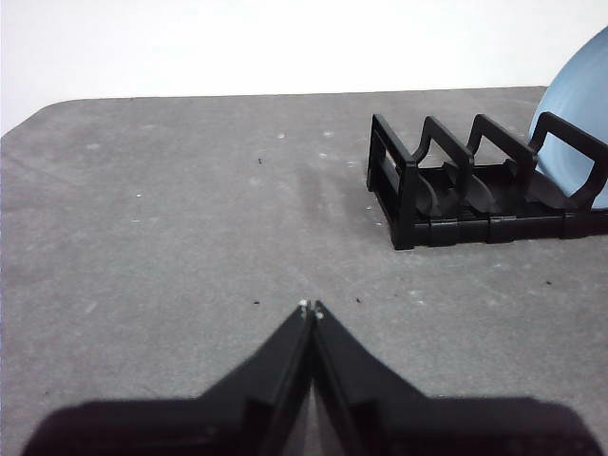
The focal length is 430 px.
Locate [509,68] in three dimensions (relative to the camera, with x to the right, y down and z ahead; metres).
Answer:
(0.362, -0.292, 0.792)

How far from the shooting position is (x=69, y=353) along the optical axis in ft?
0.887

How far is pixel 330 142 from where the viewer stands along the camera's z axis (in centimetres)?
57.0

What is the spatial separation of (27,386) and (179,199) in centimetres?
22.6

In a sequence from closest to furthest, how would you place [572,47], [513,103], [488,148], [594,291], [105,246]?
[594,291] < [105,246] < [488,148] < [513,103] < [572,47]

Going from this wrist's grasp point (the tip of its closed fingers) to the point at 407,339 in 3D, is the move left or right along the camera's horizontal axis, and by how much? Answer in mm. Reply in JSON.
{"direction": "right", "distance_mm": 63}

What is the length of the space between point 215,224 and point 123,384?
6.90 inches

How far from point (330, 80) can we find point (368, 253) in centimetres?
49.5

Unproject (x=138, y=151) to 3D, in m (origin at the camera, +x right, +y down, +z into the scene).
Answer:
(-0.216, -0.097, 0.541)

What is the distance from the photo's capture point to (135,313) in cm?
30.0

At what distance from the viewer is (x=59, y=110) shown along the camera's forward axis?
68.0 cm

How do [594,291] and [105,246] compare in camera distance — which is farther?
[105,246]

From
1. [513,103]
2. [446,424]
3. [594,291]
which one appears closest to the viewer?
[446,424]

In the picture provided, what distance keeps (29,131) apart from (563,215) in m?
0.660

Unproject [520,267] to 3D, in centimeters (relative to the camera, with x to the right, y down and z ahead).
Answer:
(16.8, 3.1, 34.8)

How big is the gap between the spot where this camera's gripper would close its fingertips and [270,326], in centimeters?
16.5

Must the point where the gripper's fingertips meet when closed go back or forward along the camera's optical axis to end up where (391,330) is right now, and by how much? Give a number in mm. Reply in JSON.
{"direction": "forward", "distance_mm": 157}

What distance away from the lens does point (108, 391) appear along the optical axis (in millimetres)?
247

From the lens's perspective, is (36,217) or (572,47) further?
(572,47)

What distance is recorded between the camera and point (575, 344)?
279 millimetres

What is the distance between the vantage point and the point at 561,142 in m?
0.443

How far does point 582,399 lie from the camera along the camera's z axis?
24.4 centimetres

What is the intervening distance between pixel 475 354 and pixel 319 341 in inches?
8.04

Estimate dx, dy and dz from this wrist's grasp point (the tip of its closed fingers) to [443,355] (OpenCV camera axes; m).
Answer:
(0.083, 0.053, 0.138)

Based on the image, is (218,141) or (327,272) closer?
(327,272)

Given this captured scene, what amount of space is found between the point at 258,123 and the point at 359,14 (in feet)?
0.877

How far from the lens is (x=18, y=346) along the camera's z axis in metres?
0.275
